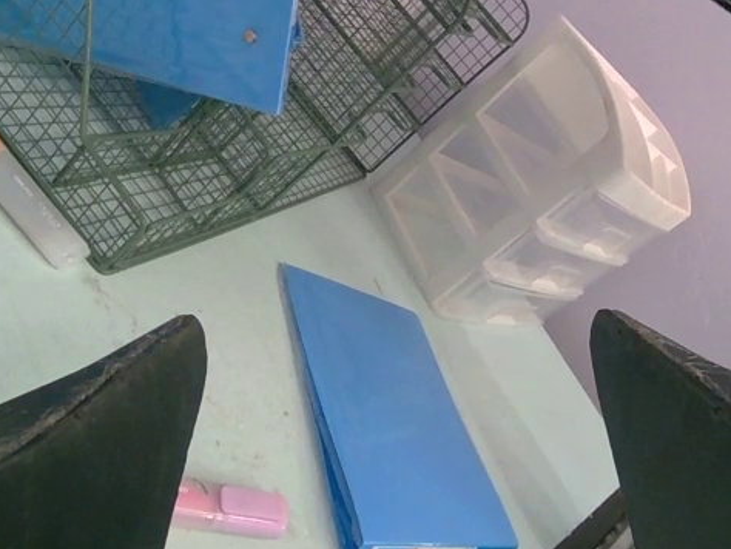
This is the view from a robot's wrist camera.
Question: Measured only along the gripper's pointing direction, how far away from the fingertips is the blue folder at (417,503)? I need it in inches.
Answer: Around 2.6 inches.

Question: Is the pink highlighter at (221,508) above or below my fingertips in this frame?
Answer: Below.

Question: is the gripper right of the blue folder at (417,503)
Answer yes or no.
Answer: No.

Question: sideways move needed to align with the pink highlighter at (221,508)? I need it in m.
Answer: 0.089 metres left.

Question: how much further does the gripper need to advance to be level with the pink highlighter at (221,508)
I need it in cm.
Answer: Around 2.7 centimetres.

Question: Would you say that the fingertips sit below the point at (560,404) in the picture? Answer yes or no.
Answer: No.

